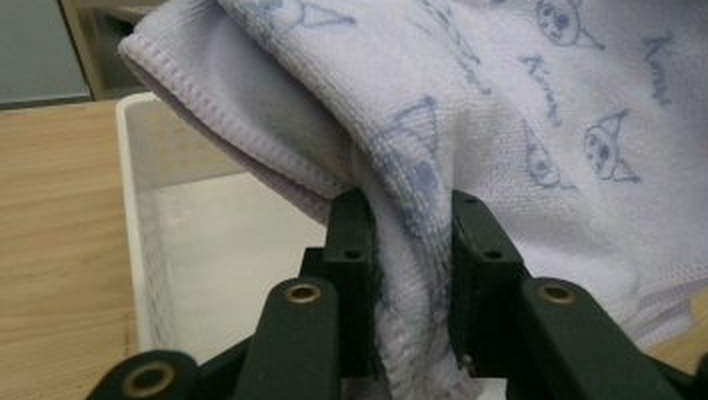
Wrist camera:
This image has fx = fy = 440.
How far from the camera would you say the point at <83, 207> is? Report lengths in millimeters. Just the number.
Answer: 340
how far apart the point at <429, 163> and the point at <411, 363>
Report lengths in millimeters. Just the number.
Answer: 40
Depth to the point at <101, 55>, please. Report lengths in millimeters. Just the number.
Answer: 1553
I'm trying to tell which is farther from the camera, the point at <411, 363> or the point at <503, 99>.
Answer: point at <503, 99>
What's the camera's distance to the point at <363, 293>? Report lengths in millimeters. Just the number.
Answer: 77
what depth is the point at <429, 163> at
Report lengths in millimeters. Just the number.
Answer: 89
